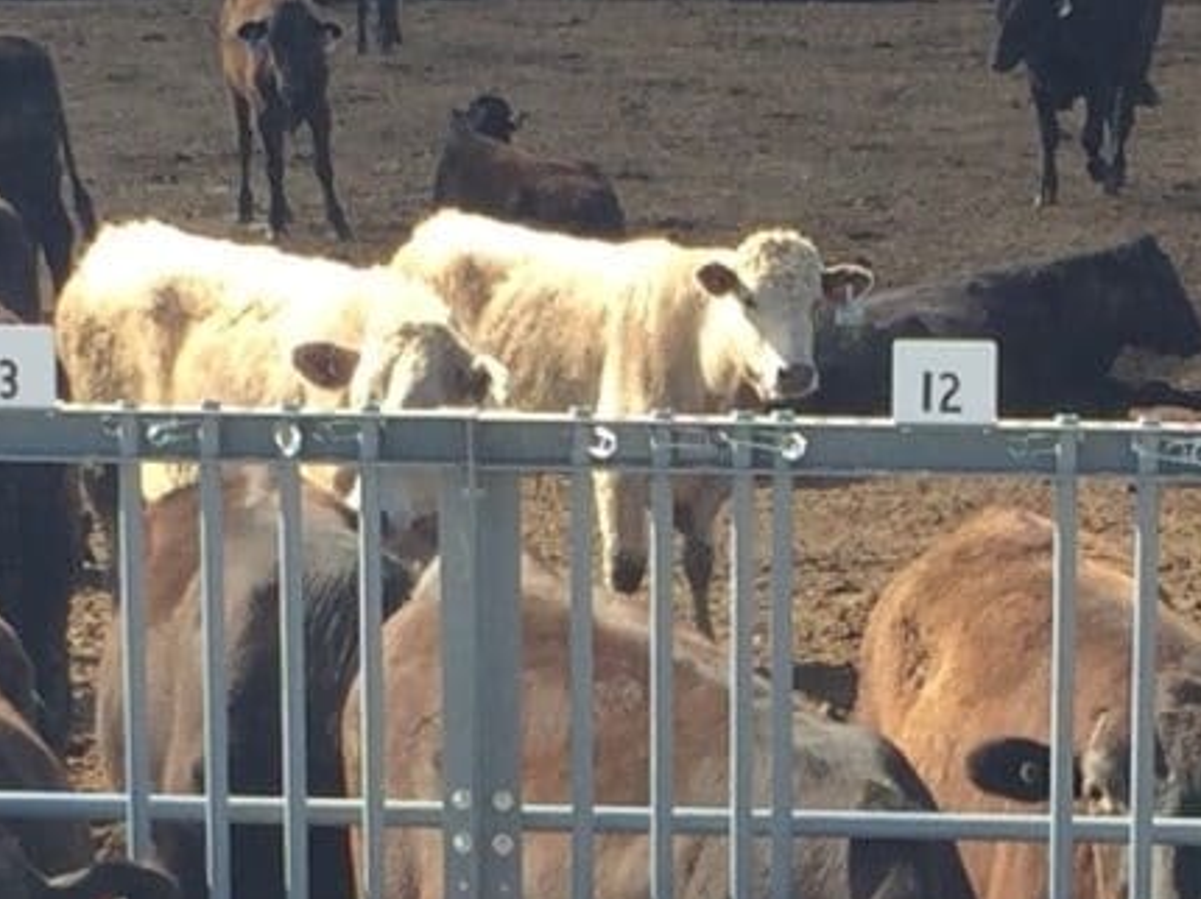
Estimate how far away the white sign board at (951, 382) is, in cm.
579.3
